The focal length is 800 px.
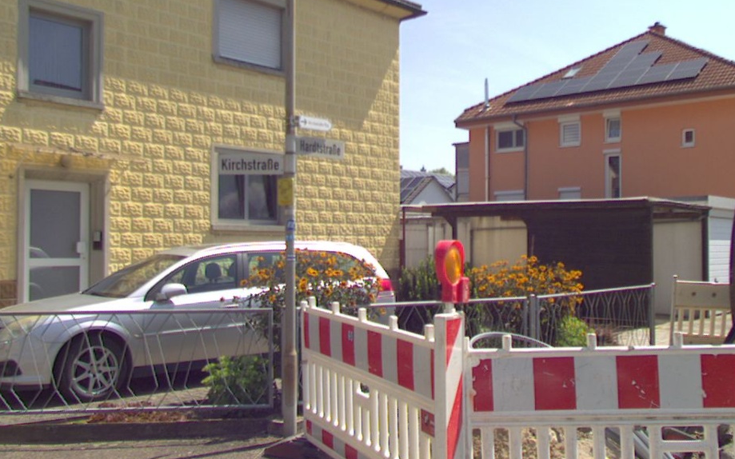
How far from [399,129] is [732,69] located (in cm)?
1651

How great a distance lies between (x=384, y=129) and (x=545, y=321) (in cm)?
958

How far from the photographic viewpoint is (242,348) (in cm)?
847

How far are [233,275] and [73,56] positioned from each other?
272 inches

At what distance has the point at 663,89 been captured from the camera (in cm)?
2892

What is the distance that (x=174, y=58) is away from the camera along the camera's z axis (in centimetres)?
1334

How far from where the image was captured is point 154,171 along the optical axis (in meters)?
13.0

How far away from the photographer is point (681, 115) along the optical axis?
2901 cm

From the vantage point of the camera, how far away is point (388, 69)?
57.3ft

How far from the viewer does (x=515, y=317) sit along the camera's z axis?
9086mm

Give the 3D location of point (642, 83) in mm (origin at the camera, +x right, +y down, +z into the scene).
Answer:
(10388, -5355, 29963)

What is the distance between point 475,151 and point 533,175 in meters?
3.14

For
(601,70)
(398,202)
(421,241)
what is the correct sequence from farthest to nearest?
1. (601,70)
2. (421,241)
3. (398,202)

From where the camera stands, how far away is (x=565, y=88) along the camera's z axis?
3282 cm

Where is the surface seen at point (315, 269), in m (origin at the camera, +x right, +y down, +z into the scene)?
(-0.42, 0.33, 6.59)

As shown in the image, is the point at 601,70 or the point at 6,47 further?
the point at 601,70

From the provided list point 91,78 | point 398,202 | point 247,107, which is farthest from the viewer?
point 398,202

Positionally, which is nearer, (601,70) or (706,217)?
(706,217)

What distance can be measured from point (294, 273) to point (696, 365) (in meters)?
5.94

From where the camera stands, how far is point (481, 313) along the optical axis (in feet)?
25.1

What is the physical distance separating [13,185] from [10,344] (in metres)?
4.72

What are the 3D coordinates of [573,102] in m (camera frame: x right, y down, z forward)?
(8.15, -4.86, 31.39)

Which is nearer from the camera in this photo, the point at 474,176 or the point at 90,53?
the point at 90,53
